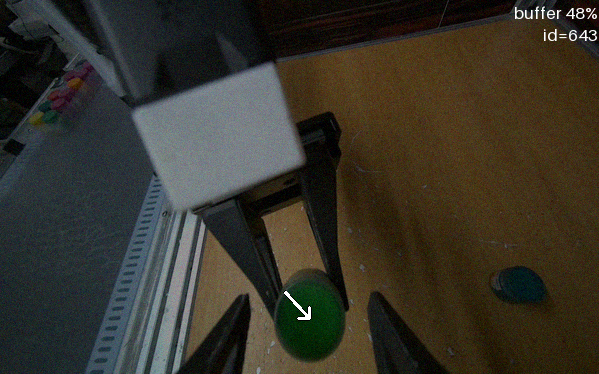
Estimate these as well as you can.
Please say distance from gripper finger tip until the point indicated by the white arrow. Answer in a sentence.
That's about 6 millimeters.
